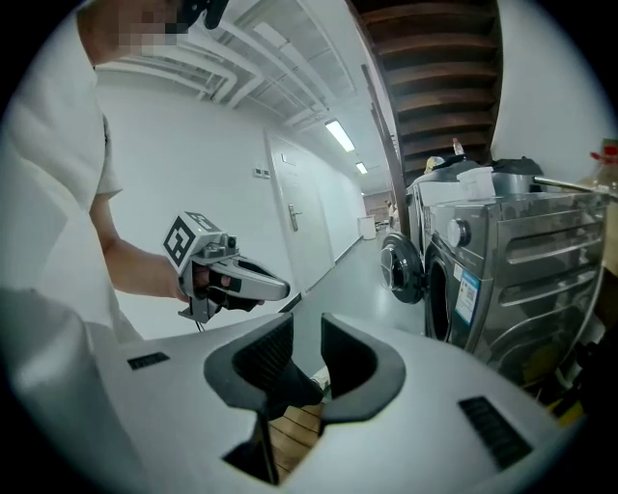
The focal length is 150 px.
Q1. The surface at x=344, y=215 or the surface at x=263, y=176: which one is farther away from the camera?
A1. Looks like the surface at x=344, y=215.

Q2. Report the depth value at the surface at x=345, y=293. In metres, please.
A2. It's about 1.665 metres away.

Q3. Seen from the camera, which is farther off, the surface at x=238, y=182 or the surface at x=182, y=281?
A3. Farther: the surface at x=238, y=182

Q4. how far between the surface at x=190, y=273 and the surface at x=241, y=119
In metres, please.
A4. Close to 1.829 metres.

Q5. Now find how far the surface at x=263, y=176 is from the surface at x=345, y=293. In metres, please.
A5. Just about 1.614 metres.

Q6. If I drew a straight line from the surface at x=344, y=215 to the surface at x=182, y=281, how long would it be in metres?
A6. My estimate is 3.503 metres.

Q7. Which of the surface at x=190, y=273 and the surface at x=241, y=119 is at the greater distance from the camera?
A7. That's the surface at x=241, y=119.

